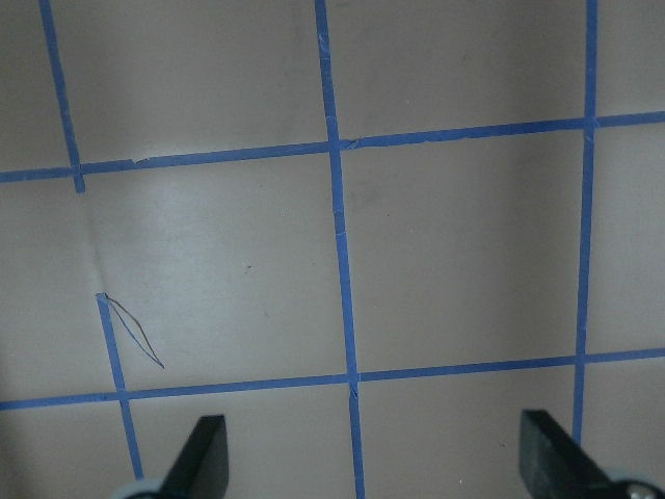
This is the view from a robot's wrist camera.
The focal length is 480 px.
**Range to point <18, 468>?**
0.538 m or so.

**Range to point <648, 107>?**
0.444 m or so.

**Range to point <195, 315>?**
0.494 m or so.

**Range to point <19, 360>?**
0.506 m or so.

**Range to point <72, 386>?**
0.513 m or so.

**Range to point <330, 54>?**
0.434 m or so.

**What's the distance to point <267, 199> from the camera position?**
Point <267, 199> sits about 0.465 m away.

